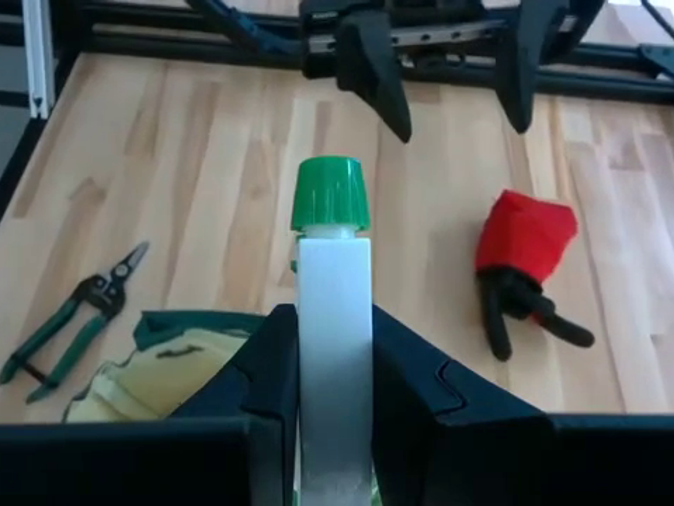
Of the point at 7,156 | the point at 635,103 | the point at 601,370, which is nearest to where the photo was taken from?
the point at 601,370

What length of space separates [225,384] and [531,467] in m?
0.042

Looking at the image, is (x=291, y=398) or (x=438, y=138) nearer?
(x=291, y=398)

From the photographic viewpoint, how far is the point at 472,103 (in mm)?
543

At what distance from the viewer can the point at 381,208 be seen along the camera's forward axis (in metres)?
0.467

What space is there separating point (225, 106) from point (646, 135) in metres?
0.476

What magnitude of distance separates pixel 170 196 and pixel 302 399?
41.1cm

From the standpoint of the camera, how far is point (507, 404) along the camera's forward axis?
64 millimetres

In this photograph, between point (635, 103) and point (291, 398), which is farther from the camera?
point (635, 103)

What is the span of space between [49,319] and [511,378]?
40.1 centimetres

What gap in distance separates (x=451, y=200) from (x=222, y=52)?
0.315 metres

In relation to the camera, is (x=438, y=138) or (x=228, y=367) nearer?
(x=228, y=367)

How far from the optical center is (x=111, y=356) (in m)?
0.375

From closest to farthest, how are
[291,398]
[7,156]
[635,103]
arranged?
[291,398] < [7,156] < [635,103]

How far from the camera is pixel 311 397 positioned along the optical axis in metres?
0.083

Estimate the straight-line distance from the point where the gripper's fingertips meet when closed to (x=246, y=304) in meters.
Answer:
0.311

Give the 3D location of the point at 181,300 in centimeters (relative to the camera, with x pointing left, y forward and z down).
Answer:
(14.2, 40.4, 4.3)

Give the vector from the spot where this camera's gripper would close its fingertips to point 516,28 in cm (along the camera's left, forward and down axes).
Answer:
(-10.4, 16.5, -14.8)

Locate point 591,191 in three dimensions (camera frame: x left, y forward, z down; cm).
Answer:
(-26.4, 50.1, -6.4)

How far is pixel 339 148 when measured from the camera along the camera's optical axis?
19.54 inches

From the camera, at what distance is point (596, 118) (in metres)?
0.548

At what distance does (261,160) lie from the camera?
18.89 inches

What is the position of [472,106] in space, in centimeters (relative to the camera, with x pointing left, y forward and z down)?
(-15.4, 54.0, -16.9)

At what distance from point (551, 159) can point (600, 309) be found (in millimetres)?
170

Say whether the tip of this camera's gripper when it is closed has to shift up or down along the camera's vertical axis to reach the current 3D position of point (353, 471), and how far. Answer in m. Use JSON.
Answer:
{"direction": "down", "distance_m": 0.023}

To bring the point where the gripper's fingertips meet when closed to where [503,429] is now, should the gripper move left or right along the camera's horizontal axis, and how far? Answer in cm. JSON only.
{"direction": "right", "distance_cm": 1.6}

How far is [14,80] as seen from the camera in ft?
1.642
